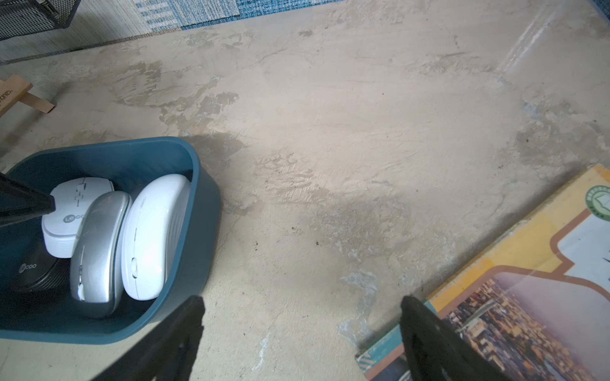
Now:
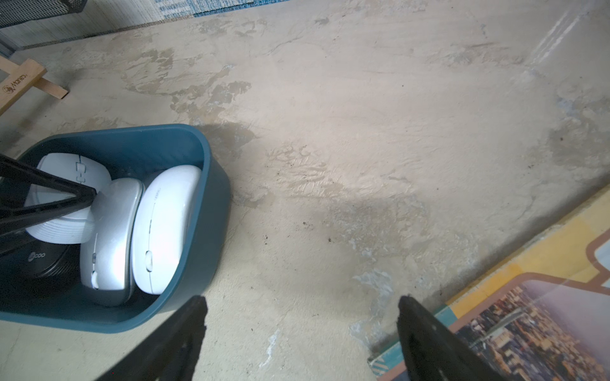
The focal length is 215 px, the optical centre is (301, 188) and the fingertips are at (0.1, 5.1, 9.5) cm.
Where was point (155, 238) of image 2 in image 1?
[140, 245]
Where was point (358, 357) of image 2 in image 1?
[346, 354]
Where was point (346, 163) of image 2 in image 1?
[331, 169]
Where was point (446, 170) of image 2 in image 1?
[424, 173]
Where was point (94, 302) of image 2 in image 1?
[82, 314]
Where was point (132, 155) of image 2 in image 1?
[121, 167]
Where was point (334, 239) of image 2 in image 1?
[321, 242]
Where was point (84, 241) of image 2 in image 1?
[73, 255]
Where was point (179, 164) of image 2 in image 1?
[166, 174]
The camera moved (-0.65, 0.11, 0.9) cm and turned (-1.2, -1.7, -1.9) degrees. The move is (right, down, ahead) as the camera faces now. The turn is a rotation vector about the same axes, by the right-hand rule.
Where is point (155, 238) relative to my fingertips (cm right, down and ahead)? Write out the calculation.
Match in image 1: (140, 245)
Lens distortion: small
With the camera's turn undone = (140, 245) rotated by (1.2, 1.7, 1.9) degrees = (149, 234)
Disparity in x = 149 - 155 = -6 px, too small to triangulate
Depth ~ 18.0 cm
Right of the camera ~ -12.3 cm
Down from the camera ~ 3.9 cm
Offset = (right, down, depth) - fingertips = (-12.3, 3.9, 18.0) - (0.1, 5.1, 9.5) = (-12.4, -1.2, 8.5) cm
Would closing now pinch that exact spot? no
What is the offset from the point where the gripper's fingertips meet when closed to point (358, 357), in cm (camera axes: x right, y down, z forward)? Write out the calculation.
Match in image 1: (346, 354)
Lens distortion: small
With the camera's turn undone = (346, 354) rotated by (1.2, 1.7, 1.9) degrees = (347, 349)
Disparity in x = 347 - 358 = -11 px
Pixels from centre = 347 - 301 = 46 px
Depth = (focal length * move right - pixels from centre * move ahead) / disparity = (215 * (-0.65) - 46 * 0.9) / (-11) = (-139.75 - 41.4) / (-11) = -181.15 / (-11) = 16.5 cm
Right of the camera ~ 4.4 cm
Down from the camera ~ 12.1 cm
Offset = (right, down, depth) - fingertips = (4.4, 12.1, 16.5) - (0.1, 5.1, 9.5) = (4.3, 7.0, 7.0) cm
Would closing now pinch that exact spot? no
